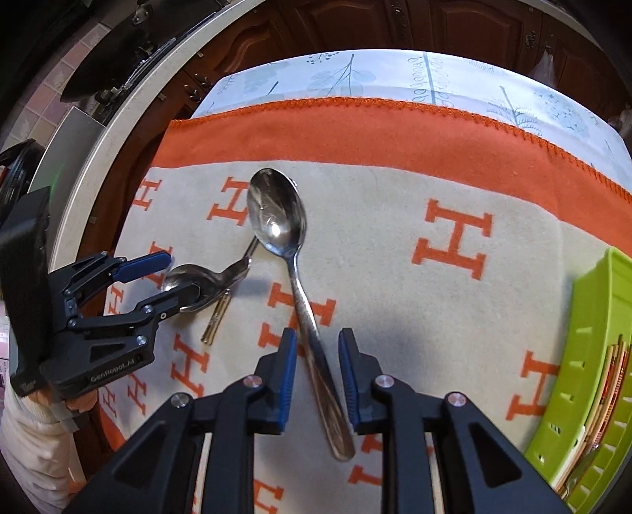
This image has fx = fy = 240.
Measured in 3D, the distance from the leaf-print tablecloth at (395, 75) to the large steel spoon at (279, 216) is 19.6 cm.
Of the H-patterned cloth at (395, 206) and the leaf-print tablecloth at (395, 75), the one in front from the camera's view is the H-patterned cloth.
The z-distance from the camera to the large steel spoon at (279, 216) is 15.5 cm.
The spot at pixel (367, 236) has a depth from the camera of 14.5 cm.
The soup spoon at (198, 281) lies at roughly 16.9 cm from the camera.
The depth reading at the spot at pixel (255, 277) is 16.5 cm.
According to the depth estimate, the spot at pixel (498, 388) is 9.9 cm from the camera.
